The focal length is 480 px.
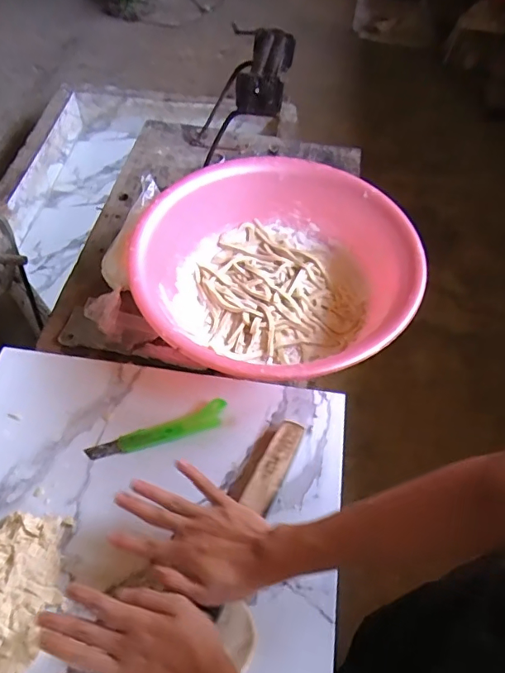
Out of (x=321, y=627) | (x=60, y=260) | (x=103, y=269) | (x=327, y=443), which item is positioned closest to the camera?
(x=321, y=627)

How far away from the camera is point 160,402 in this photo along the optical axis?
0.68 metres

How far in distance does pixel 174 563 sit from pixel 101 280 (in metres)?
0.45

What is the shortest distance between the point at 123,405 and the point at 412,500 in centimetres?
40.1

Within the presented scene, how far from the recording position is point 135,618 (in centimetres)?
47.0

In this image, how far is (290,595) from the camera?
1.800 feet

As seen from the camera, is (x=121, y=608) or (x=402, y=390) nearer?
(x=121, y=608)

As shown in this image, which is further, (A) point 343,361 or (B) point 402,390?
(B) point 402,390

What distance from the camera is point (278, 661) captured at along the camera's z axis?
51.1 centimetres

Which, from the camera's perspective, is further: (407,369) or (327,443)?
(407,369)

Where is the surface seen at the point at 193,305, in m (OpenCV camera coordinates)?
(-0.094, -0.050, 0.780)

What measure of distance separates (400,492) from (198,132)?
88.2cm

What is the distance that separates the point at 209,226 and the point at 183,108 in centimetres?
178.7

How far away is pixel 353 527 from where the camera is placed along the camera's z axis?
18.36 inches

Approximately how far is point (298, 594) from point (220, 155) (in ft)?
2.75

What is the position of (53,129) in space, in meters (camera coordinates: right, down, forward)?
(-0.899, -0.936, 2.172)

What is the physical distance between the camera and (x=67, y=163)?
7.474 feet

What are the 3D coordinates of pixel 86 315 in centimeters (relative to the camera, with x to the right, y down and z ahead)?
(-25.3, -3.3, 74.5)

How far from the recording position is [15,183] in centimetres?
195.0

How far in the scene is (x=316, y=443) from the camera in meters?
0.65

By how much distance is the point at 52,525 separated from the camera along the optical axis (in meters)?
0.58

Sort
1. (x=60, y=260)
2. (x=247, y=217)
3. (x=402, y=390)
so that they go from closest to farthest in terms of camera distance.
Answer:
(x=247, y=217) < (x=402, y=390) < (x=60, y=260)

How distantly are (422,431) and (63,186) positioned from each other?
6.051 feet
